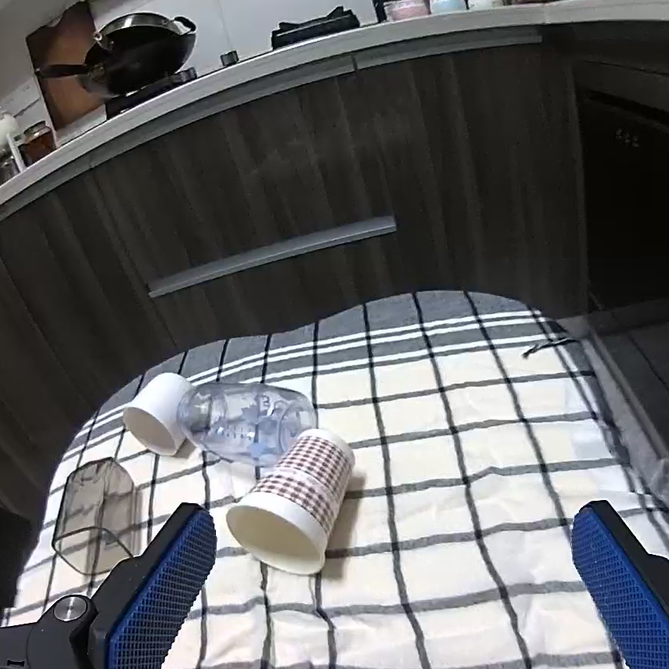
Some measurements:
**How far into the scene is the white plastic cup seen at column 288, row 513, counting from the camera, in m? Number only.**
0.29

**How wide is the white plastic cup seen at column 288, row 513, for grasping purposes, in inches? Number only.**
2

